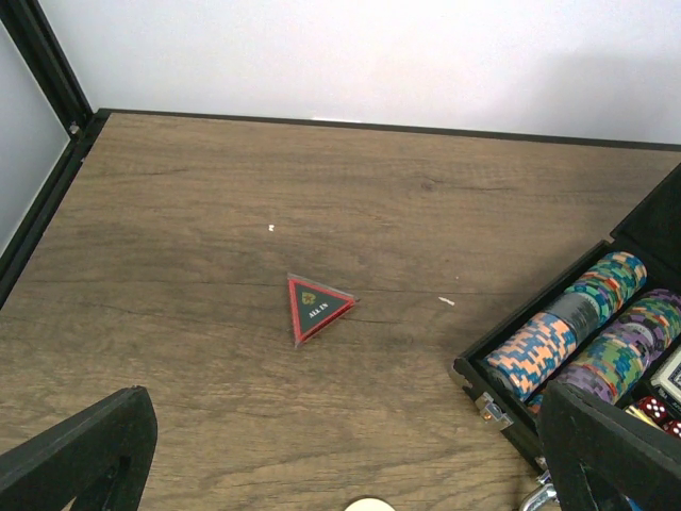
Along the approach vector, what's the offset from the TCP to the red die at (x=649, y=405)? -> about 16.6 centimetres
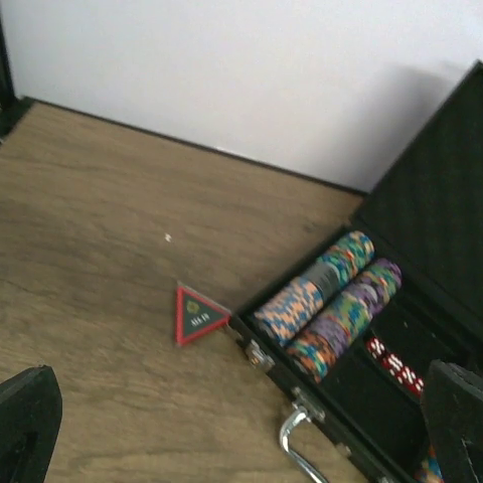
Along the approach vector, what's the offset from the TCP to the triangular marker at (x=200, y=316)? -> about 24.5 centimetres
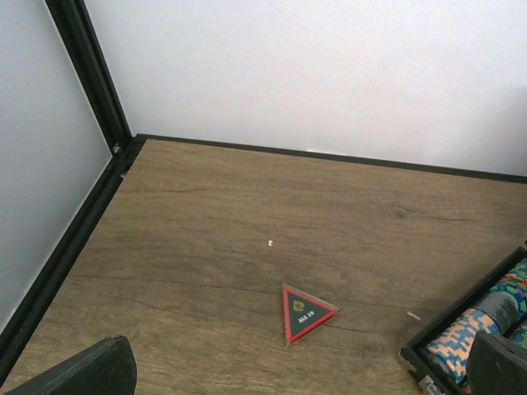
Along the approach vector, what's the offset from the TCP to the triangular marker at (x=307, y=312)? -> about 23.6 centimetres
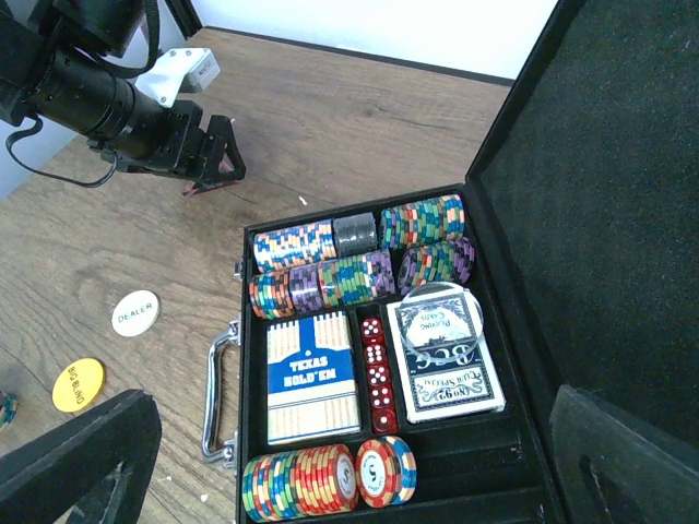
Along the approach vector, what's the offset from the TCP to the red die at (x=372, y=330)? -> about 20.6 centimetres
